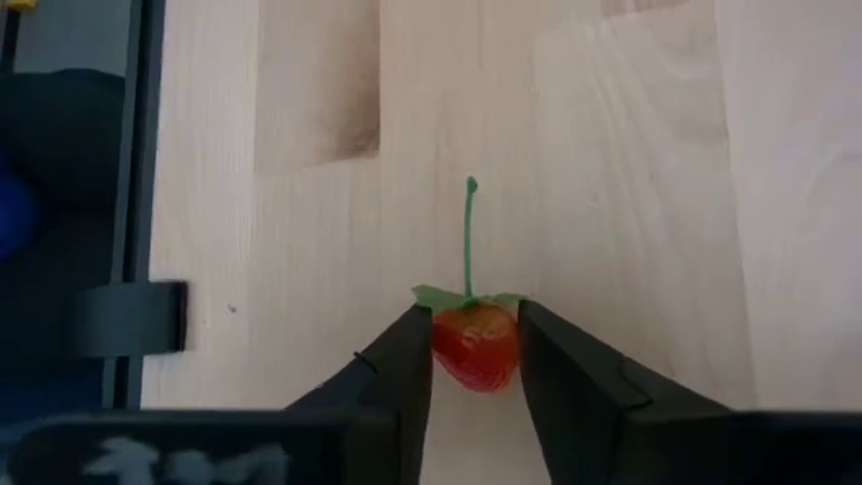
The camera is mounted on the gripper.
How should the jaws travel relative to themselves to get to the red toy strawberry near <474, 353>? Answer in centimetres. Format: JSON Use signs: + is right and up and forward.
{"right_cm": 0.0, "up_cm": -0.6, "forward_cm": -0.6}
